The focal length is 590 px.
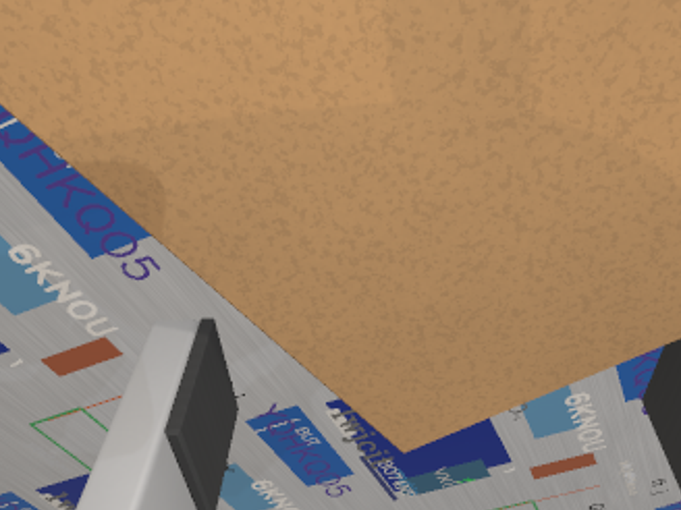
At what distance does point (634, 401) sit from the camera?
0.24 meters

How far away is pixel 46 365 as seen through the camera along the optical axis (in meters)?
0.24

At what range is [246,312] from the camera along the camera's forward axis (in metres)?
0.09

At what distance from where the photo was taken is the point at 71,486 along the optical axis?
291 millimetres

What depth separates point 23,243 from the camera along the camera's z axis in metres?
0.20

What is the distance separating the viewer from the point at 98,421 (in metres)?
0.26

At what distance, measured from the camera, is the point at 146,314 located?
22.1 cm

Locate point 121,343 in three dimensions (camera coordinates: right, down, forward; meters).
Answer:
(-0.082, 0.033, 0.230)

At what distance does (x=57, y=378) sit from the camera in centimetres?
24.4

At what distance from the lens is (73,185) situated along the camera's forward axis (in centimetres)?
18.9
